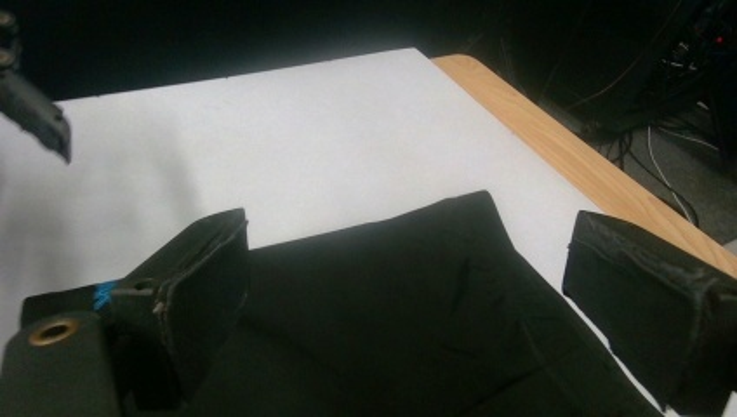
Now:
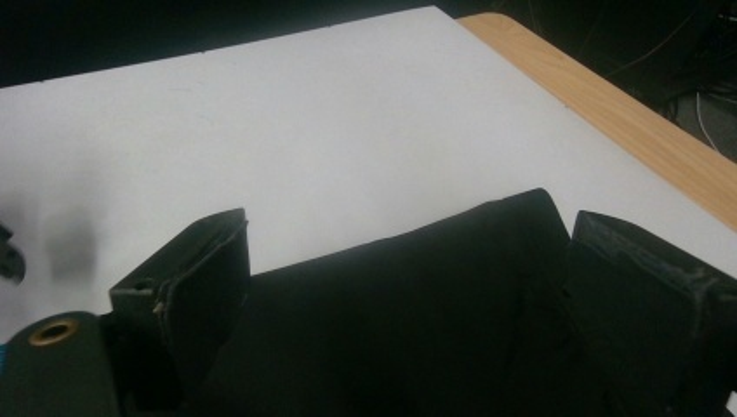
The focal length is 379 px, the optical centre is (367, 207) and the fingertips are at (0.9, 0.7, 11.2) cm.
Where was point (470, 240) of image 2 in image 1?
[432, 225]
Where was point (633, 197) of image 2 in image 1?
[554, 200]
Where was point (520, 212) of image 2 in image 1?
[470, 208]
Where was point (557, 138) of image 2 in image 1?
[502, 155]
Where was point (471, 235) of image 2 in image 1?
[433, 222]
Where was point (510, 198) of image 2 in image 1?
[462, 197]
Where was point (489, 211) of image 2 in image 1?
[447, 205]
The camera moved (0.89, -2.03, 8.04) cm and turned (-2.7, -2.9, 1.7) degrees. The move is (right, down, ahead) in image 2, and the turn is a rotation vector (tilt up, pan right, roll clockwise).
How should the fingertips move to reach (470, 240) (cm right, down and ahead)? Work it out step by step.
Same point in image 1: (432, 225)
Lens distortion: small
Corrected for the turn = (432, 225) rotated by (2.7, 2.9, -1.7) degrees = (452, 205)
Shift in y = 205 − 240 = -35 px
Pixels from centre = 205 − 207 = -2 px
Depth = (focal length × move down − pixels from centre × move ahead) ÷ shift = (379 × (-2.03) − (-2) × 8.04) ÷ (-35) = (-769.37 − (-16.08)) ÷ (-35) = -753.29 ÷ (-35) = 21.5 cm
Right of the camera = (x − centre x) × depth ÷ focal length = (470 − 367) × 21.5 ÷ 379 = 5.8 cm
Down from the camera = (y − centre y) × depth ÷ focal length = (240 − 207) × 21.5 ÷ 379 = 1.9 cm
From the fingertips = (right, down, depth) − fingertips = (5.8, 1.9, 21.5) − (0.9, 0.7, 11.2) = (4.9, 1.2, 10.3) cm
Between the fingers? no
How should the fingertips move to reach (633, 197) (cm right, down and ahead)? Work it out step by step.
Same point in image 1: (554, 200)
Lens distortion: small
Corrected for the turn = (554, 200) rotated by (2.7, 2.9, -1.7) degrees = (578, 176)
Shift in x = 578 − 633 = -55 px
Pixels from centre = 578 − 367 = 211 px
Depth = (focal length × move right − pixels from centre × move ahead) ÷ shift = (379 × 0.89 − 211 × 8.04) ÷ (-55) = (337.31 − 1696.44) ÷ (-55) = -1359.13 ÷ (-55) = 24.7 cm
Right of the camera ≈ 17.5 cm
Down from the camera ≈ -0.7 cm
From the fingertips = (right, down, depth) − fingertips = (17.5, -0.7, 24.7) − (0.9, 0.7, 11.2) = (16.6, -1.4, 13.5) cm
Between the fingers? no
